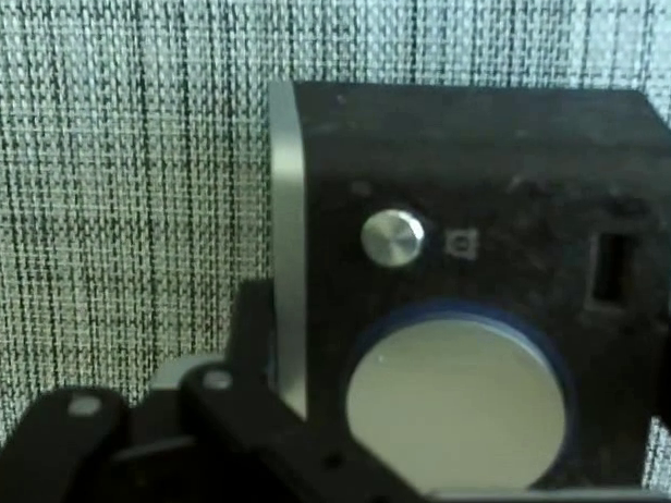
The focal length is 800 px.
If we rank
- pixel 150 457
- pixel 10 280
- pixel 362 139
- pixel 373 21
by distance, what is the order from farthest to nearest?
1. pixel 10 280
2. pixel 373 21
3. pixel 362 139
4. pixel 150 457

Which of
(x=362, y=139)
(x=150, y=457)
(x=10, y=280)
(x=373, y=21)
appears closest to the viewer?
(x=150, y=457)

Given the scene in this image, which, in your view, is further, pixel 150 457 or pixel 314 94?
pixel 314 94

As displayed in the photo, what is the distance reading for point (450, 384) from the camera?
15.0cm

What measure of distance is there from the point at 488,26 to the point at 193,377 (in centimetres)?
11.6

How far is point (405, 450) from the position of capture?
15.5 centimetres

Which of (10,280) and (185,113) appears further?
(10,280)

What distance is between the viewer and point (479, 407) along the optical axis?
0.15m

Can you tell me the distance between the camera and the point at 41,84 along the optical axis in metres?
0.20

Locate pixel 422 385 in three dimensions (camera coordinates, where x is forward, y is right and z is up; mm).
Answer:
(150, 16, -25)

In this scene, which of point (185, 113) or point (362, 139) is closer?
point (362, 139)

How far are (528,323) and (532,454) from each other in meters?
0.03

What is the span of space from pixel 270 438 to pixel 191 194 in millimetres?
121

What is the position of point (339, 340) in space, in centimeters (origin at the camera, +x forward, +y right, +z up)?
(15.1, 0.1, -1.7)

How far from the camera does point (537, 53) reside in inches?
7.51

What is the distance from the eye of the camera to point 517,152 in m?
0.14

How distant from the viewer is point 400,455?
0.509 ft

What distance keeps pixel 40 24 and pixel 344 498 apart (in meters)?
0.16

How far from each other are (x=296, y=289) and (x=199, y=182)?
0.07m

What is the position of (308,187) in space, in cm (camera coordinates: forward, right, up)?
(14.1, -0.5, 1.1)

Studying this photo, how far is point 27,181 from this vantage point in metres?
0.21

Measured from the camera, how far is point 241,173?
207mm

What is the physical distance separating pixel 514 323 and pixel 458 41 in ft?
0.25
